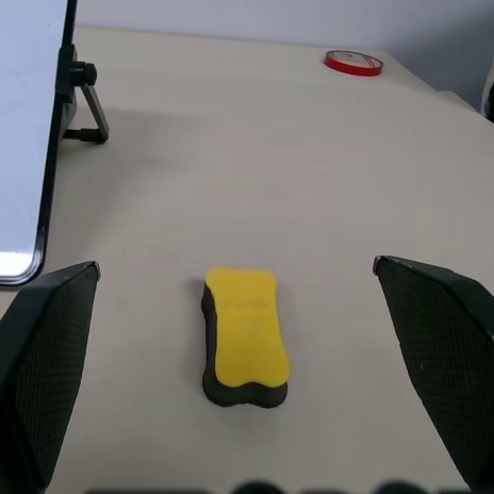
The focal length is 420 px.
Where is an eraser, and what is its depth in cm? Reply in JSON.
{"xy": [245, 335], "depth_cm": 19.0}
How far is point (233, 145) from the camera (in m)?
0.36
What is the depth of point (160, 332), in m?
0.21
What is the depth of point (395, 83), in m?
0.56
